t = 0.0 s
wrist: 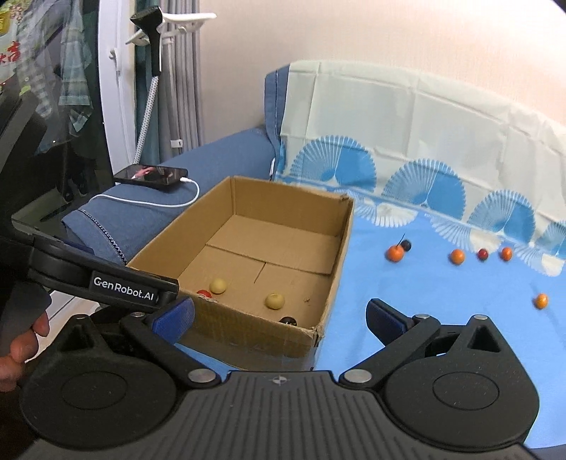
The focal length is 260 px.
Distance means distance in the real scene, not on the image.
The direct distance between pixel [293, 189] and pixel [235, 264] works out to 19.9 cm.
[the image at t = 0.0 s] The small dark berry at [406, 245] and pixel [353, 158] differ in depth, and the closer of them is the small dark berry at [406, 245].
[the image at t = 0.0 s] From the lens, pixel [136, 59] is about 75.4 cm away.
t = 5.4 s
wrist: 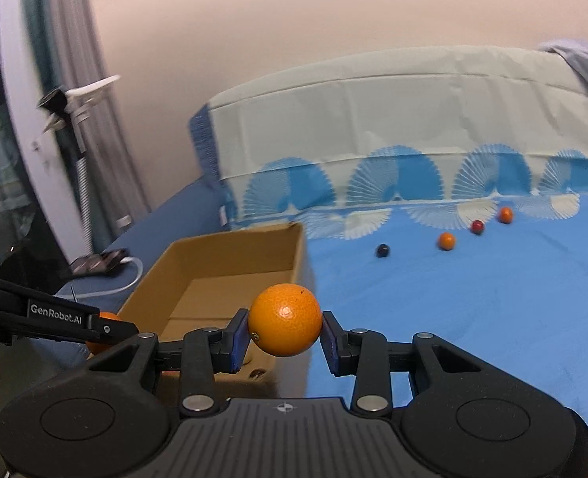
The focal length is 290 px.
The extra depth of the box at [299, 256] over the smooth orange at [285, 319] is 32.9 cm.
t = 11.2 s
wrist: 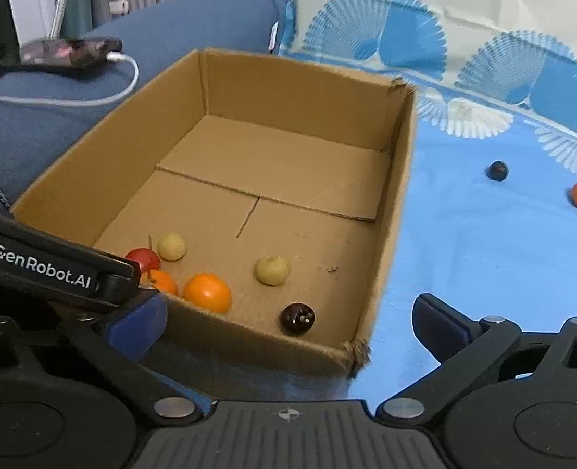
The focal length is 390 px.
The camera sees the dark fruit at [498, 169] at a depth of 48.3 cm.
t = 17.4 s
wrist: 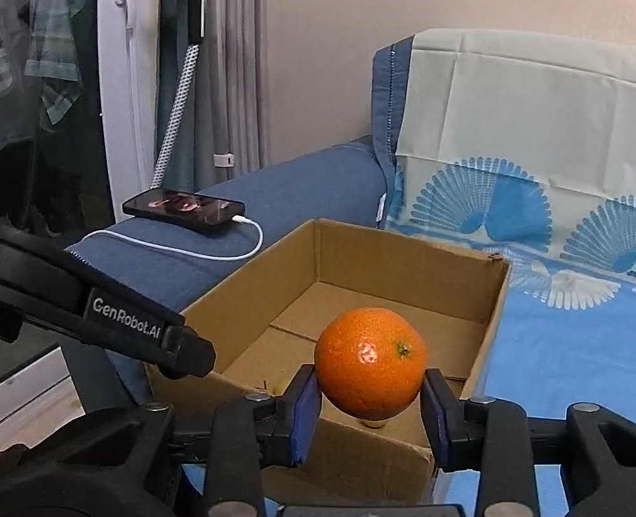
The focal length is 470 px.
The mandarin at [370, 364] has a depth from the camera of 12.7 cm.
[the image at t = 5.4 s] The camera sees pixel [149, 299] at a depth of 48.7 cm.
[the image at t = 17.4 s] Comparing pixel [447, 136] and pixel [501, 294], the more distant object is pixel [447, 136].
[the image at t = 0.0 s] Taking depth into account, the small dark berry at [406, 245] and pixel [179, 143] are 84.3 cm apart.
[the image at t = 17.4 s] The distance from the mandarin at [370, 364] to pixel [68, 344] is 47.3 cm.
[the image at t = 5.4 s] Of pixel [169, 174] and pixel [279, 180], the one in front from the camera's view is pixel [279, 180].
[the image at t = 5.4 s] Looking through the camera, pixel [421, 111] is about 67.9 cm away.
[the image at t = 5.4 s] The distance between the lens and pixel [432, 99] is 66.0 cm.
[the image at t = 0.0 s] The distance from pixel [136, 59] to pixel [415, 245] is 116.8 cm.
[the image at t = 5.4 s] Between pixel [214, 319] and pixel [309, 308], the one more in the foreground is pixel [309, 308].
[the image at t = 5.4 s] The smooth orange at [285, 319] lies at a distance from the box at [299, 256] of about 32.9 cm.
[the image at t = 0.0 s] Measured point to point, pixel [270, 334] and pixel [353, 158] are 63.1 cm apart.
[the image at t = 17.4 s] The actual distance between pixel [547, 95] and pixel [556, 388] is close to 51.7 cm.
